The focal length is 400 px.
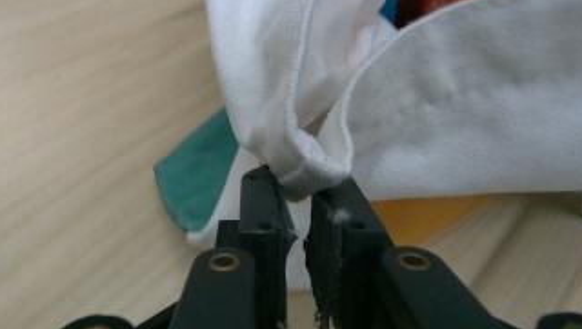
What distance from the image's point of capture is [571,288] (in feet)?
0.573

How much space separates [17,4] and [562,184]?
276 mm

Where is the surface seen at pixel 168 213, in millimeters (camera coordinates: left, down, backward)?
(50, 20, -157)

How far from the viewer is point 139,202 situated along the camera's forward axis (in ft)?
0.529

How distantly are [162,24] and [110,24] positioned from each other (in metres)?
0.030

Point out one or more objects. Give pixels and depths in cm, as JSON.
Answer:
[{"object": "worktop", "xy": [22, 106], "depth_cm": 17.6}, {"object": "white cloth bag", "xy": [497, 126], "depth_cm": 12.2}]

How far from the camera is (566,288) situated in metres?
0.174

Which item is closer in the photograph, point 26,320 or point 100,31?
point 26,320

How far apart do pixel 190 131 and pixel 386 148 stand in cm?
9.8

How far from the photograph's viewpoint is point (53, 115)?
177mm

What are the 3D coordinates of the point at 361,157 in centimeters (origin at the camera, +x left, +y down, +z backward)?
(-2.3, -0.2, -13.4)

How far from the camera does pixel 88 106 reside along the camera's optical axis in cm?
18.5

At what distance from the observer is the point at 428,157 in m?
0.131

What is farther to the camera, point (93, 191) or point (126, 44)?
point (126, 44)

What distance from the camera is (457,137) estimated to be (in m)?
0.127

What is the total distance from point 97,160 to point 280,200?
0.113 metres

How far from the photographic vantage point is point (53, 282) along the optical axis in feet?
0.446

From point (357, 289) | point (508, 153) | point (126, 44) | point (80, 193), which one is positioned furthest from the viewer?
point (126, 44)
